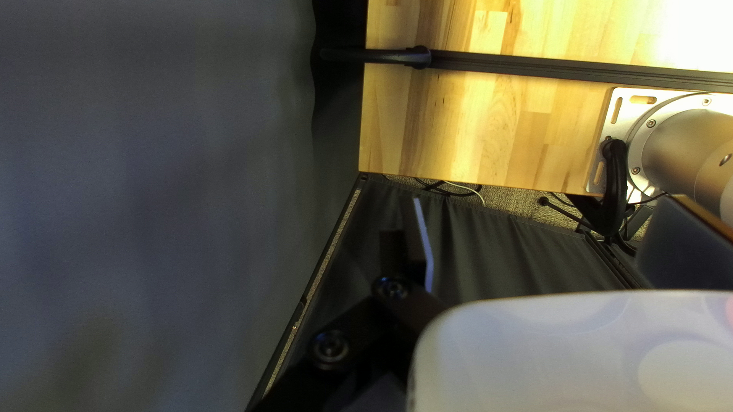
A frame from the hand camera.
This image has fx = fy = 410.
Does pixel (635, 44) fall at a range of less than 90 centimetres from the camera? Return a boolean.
true
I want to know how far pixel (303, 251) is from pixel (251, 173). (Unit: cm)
25.3
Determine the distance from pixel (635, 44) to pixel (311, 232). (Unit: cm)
53.7
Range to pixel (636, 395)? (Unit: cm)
6.1
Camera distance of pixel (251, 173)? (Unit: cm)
47.5
